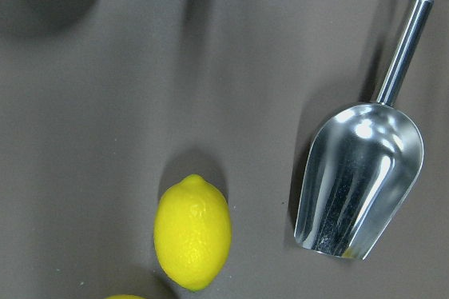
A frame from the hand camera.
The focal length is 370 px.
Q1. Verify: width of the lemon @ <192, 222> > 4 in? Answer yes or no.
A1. No.

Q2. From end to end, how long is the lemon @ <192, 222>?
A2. Maybe 3.5 in.

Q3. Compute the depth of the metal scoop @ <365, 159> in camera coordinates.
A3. It's roughly 12.8 in from the lens.

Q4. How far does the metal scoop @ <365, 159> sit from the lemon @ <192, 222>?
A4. Around 6.4 in, point to point.

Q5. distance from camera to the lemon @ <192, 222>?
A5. Somewhere near 11.0 in.

